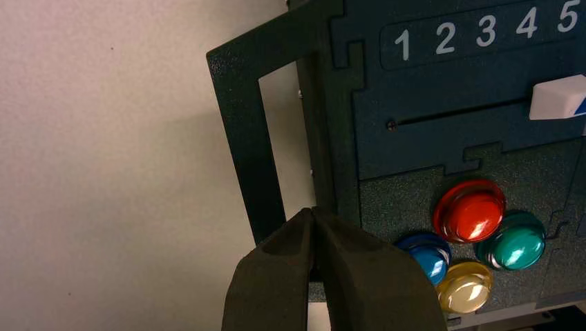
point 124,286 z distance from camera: 24 centimetres
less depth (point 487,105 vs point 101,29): point 487,105
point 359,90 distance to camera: 11 centimetres
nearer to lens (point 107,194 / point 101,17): point 101,17
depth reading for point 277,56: 10 centimetres
